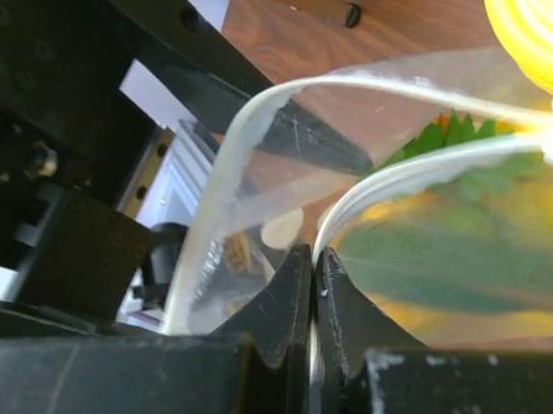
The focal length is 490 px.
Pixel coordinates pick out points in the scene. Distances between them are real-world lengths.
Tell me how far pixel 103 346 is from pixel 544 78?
3.09 inches

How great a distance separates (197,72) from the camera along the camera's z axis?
6.33 inches

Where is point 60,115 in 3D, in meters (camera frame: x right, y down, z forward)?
(-0.067, -0.029, 0.157)

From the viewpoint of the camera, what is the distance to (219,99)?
0.169 m

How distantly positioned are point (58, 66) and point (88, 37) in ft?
0.045

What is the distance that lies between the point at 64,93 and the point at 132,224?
55 mm

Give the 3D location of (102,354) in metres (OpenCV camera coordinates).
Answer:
(-0.012, 0.010, 0.035)

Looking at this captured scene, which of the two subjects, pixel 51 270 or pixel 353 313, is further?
pixel 51 270

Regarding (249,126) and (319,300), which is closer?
(319,300)

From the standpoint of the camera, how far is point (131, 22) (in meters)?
0.148

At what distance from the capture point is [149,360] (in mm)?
34

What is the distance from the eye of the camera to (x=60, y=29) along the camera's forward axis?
0.484 feet

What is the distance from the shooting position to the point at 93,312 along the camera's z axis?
18.2 centimetres

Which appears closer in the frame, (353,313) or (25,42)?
(353,313)

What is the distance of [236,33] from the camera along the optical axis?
2.118ft

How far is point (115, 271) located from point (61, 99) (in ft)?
0.216

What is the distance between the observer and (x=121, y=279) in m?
0.190

